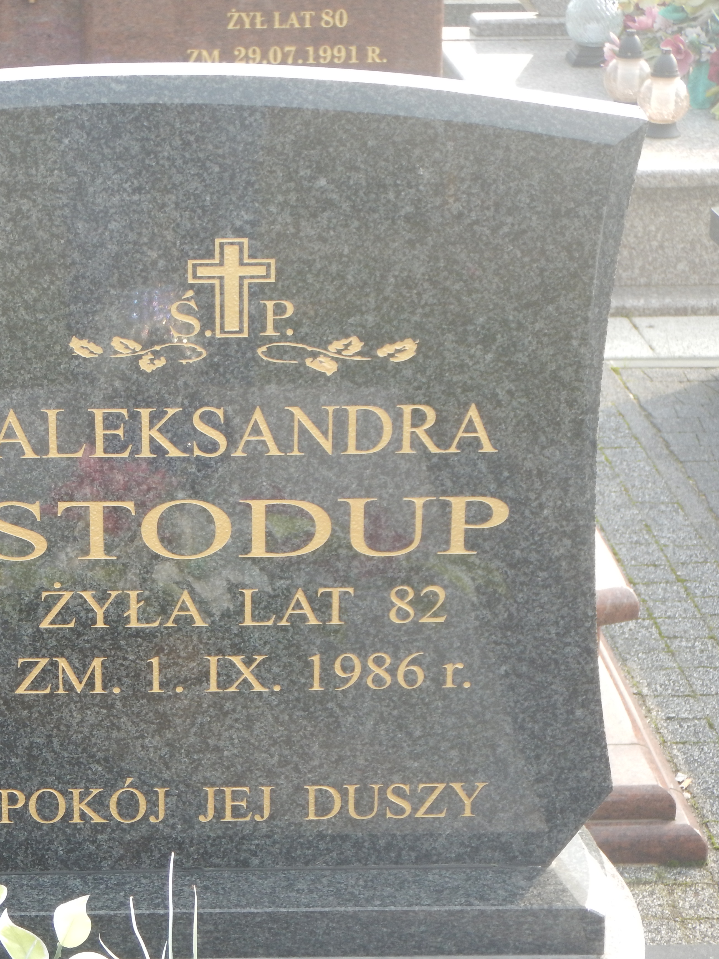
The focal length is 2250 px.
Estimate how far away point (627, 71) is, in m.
5.792
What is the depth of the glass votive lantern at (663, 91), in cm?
556.2
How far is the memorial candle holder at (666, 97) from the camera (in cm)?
556.2
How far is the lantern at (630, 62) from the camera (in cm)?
585.2
